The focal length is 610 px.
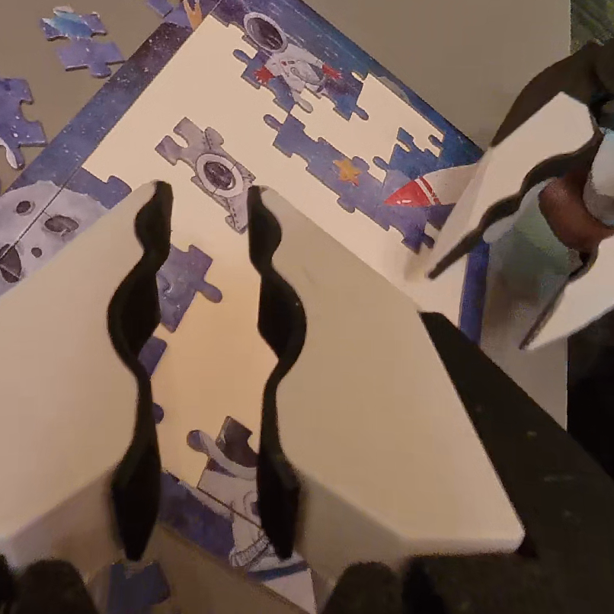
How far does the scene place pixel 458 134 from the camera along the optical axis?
1.310 ft

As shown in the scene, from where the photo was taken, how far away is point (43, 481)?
0.068 meters

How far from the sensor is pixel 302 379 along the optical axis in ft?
0.279

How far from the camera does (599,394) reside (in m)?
0.385

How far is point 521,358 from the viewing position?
33.7 centimetres

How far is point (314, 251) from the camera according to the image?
110 mm

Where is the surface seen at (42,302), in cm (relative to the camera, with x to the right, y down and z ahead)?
(-4.2, -0.1, 9.2)

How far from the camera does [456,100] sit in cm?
41.7

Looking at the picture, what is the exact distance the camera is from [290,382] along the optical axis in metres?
0.084

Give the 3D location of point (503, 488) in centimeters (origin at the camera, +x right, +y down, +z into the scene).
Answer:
(2.1, 2.0, 7.5)

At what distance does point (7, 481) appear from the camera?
0.221 feet
